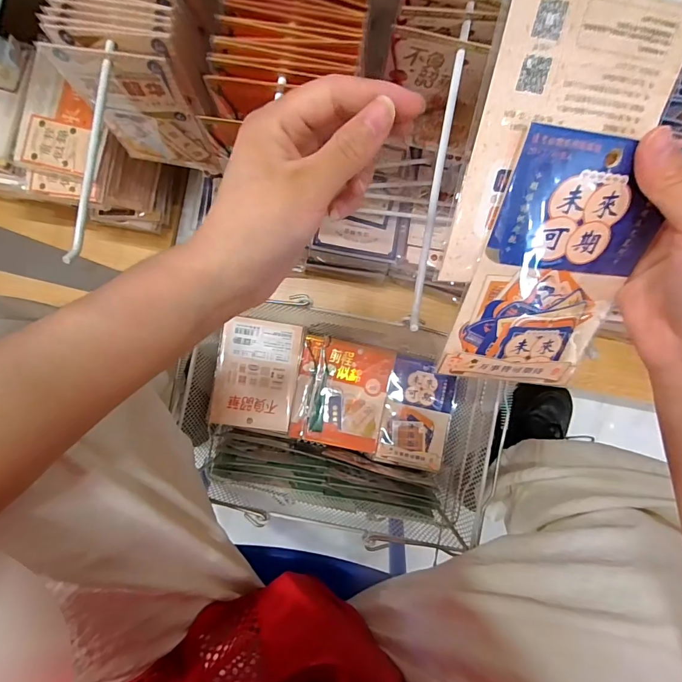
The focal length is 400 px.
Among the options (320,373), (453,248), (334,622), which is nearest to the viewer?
(453,248)

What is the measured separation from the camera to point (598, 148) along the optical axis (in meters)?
0.190

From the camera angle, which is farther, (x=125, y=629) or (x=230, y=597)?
(x=230, y=597)

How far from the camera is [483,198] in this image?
0.658 ft

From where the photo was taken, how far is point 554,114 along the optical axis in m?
0.186

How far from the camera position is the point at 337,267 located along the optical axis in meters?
0.563

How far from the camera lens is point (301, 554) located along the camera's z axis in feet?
1.530

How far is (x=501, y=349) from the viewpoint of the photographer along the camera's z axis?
0.802 feet

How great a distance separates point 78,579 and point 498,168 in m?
0.358

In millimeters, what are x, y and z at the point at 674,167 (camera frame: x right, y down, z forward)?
(146, -75, 183)

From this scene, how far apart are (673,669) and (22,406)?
0.394m

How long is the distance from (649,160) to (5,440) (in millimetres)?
326

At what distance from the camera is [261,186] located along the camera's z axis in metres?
0.183

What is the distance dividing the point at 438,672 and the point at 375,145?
1.239 ft

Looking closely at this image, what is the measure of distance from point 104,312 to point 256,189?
9.2 centimetres

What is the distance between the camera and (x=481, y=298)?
0.230 metres

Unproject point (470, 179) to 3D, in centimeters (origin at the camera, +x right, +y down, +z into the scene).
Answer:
(6.1, -7.6, 19.6)

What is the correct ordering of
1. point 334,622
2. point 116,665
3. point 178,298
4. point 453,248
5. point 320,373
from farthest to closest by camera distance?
point 320,373, point 334,622, point 116,665, point 453,248, point 178,298

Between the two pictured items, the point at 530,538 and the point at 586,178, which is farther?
the point at 530,538

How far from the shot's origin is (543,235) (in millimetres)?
211

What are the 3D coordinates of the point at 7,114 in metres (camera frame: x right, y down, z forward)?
(-0.382, -0.259, 0.464)

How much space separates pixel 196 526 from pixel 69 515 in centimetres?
10.9
